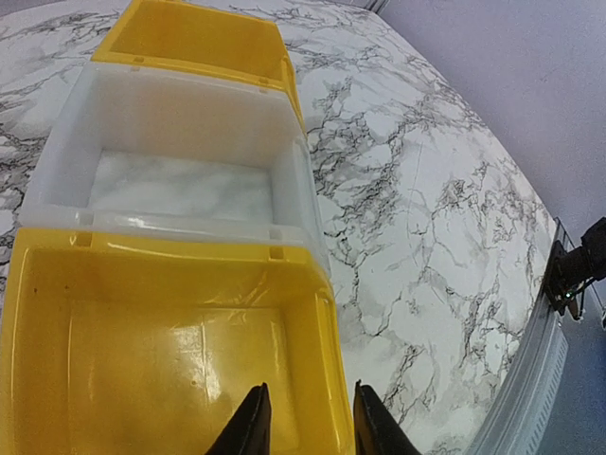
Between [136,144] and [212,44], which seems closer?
[136,144]

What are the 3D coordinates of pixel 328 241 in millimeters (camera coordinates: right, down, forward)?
(16, 6, 269)

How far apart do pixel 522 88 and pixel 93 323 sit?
2.697ft

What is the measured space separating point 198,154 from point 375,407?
8.78 inches

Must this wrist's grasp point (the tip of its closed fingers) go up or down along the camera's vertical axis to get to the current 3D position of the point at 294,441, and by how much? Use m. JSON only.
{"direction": "down", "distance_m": 0.081}

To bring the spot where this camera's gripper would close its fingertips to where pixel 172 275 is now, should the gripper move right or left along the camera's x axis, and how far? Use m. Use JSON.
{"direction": "left", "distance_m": 0.066}

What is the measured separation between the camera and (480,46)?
1.925 ft

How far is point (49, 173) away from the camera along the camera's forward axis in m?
0.116

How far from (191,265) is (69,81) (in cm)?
25.5

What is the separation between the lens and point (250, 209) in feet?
0.809

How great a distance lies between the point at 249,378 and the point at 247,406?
12.0 cm

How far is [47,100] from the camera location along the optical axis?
20.6 centimetres

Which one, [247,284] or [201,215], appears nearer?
[247,284]

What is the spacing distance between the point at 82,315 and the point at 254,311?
0.371ft

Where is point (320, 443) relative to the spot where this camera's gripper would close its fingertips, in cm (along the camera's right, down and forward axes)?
(0.6, 6.9, 6.7)

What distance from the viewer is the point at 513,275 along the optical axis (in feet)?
1.260

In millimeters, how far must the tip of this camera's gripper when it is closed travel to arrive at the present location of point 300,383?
102

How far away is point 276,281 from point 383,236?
0.518ft

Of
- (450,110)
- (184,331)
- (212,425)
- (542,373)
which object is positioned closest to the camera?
(212,425)

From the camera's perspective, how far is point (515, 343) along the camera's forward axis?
1.059 ft

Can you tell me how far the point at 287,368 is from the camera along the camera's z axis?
0.200 metres

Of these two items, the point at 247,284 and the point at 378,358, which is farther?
the point at 378,358

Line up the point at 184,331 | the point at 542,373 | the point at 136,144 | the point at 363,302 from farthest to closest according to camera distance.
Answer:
1. the point at 542,373
2. the point at 363,302
3. the point at 136,144
4. the point at 184,331

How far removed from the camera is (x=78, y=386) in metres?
0.137

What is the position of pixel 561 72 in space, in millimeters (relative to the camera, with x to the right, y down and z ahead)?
(542, -346, 478)

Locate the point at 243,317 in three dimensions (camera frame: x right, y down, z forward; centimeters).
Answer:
(-4.3, 5.5, 20.4)

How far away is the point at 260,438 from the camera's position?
0.078 metres
